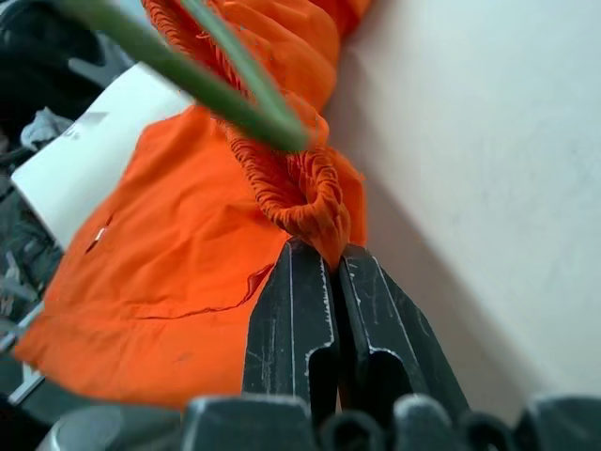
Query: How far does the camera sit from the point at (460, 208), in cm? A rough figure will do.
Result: 18
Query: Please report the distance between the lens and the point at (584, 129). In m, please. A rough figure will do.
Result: 0.17
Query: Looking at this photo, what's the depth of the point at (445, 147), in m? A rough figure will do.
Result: 0.20
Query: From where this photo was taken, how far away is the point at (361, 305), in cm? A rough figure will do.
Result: 6
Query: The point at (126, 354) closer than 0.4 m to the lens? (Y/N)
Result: Y
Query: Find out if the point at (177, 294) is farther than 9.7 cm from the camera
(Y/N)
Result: Y
